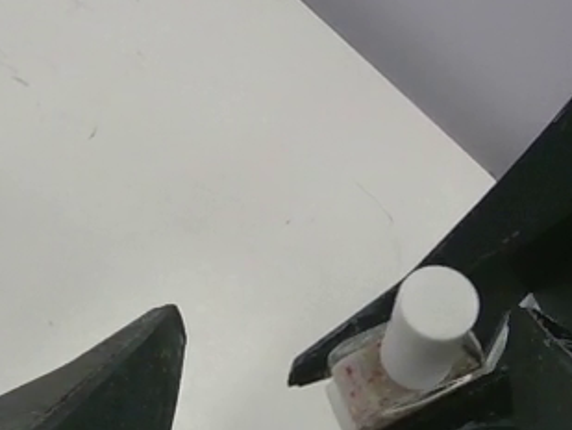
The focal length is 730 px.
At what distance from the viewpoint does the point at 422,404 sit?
0.541 feet

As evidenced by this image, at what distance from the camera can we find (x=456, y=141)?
0.818 meters

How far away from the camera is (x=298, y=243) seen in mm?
625

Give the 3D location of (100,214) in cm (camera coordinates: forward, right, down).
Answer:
(56.6, -13.9, 0.0)

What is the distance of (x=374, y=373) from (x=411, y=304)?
34 millimetres

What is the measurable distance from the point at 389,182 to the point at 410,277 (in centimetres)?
56.0

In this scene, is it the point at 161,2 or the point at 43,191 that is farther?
the point at 161,2

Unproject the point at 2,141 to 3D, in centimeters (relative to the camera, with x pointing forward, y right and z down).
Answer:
(56.2, -20.9, -5.4)

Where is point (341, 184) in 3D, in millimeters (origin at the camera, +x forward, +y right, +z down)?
(672, 53, -28)

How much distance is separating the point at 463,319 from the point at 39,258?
44.5 cm

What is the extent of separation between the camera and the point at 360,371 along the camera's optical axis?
0.561 feet

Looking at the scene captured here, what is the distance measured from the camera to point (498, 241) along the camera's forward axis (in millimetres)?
169

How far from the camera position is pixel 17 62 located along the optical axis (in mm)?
597

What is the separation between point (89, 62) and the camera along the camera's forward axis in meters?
0.624

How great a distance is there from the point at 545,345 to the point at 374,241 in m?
0.539

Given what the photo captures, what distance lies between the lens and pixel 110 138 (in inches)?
23.59

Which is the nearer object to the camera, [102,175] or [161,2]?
[102,175]

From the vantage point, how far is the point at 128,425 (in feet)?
0.385

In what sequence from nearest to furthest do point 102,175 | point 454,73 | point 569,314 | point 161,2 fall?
point 569,314
point 102,175
point 161,2
point 454,73

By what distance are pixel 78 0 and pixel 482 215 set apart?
0.556 m

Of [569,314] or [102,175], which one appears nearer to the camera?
[569,314]

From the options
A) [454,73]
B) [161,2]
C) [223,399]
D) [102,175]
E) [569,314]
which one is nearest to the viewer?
[569,314]

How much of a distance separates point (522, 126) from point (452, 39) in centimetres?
12.0
